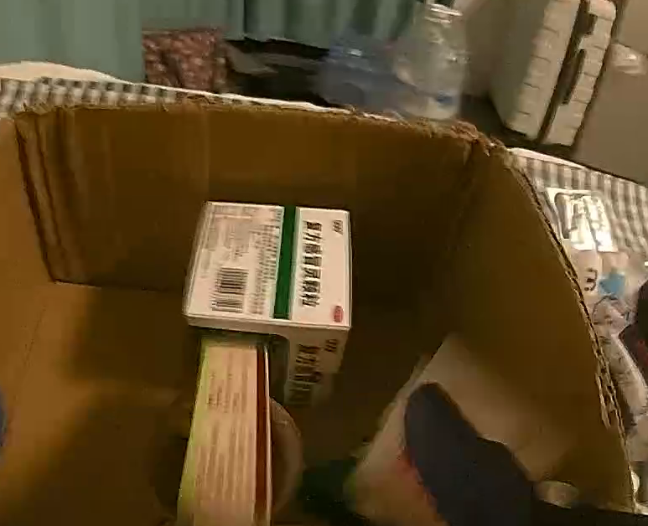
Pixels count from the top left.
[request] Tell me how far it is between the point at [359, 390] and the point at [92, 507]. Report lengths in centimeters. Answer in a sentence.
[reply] As the crow flies, the point at [359, 390] to the point at [92, 507] is 15.5 cm.
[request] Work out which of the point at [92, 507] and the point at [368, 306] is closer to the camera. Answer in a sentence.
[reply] When the point at [92, 507] and the point at [368, 306] are compared by distance to the camera, the closer is the point at [92, 507].
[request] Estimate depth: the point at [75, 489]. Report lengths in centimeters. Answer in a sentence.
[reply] Relative to the camera, the point at [75, 489] sits at a depth of 21.4 cm.
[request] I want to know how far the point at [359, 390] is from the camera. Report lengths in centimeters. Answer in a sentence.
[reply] The point at [359, 390] sits 28.6 cm from the camera.
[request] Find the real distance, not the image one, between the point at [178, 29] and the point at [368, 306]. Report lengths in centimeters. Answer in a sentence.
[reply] The 3D distance between the point at [178, 29] and the point at [368, 306] comes to 145.4 cm.
